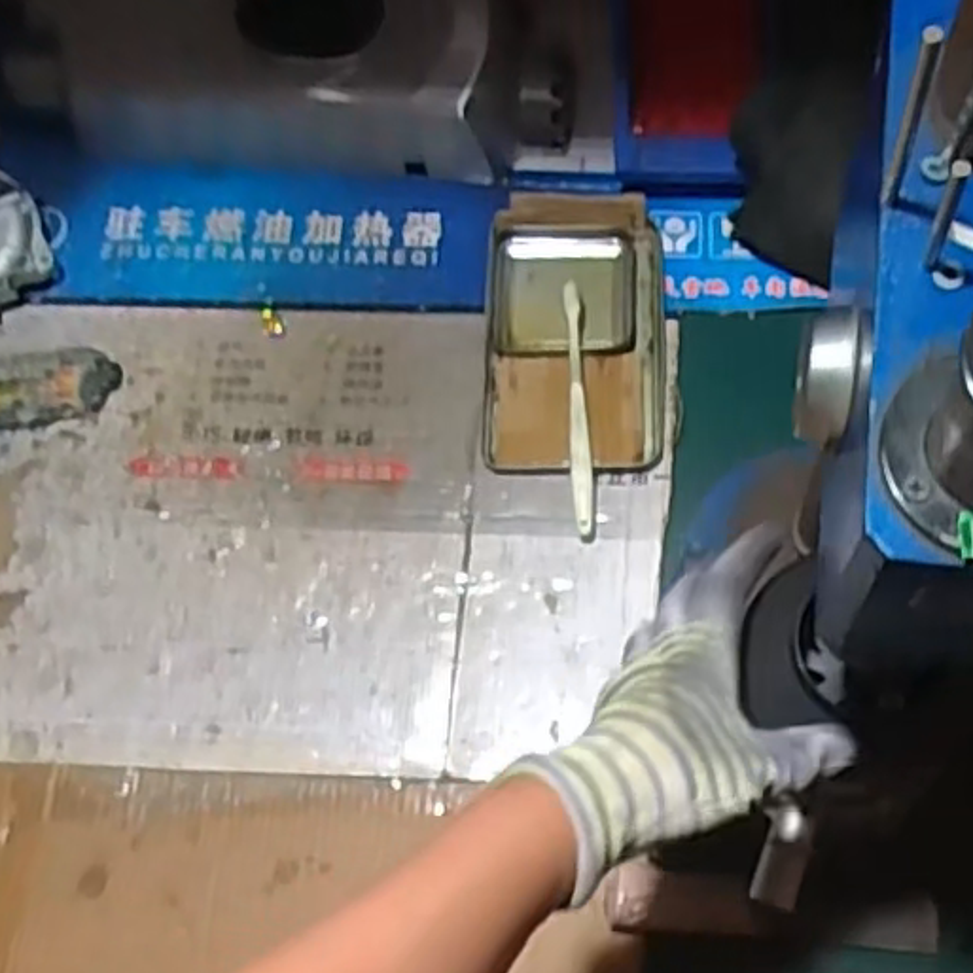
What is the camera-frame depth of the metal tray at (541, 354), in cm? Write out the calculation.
Edges: (565, 219), (565, 470)
True size across the line of sight ≈ 16.8 cm
Size in pixels = 470 − 219 = 251 px
Focal length ≈ 1100 px
Distance = focal length × true size ÷ size in pixels = 1100 × 16.8 ÷ 251 = 73.6 cm
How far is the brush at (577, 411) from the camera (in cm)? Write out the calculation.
Edges: (573, 280), (584, 541)
True size across the line of sight ≈ 17.0 cm
Size in pixels = √((584 − 573)² + (541 − 280)²) = 261 px
Distance = focal length × true size ÷ size in pixels = 1100 × 17.0 ÷ 261 = 71.6 cm
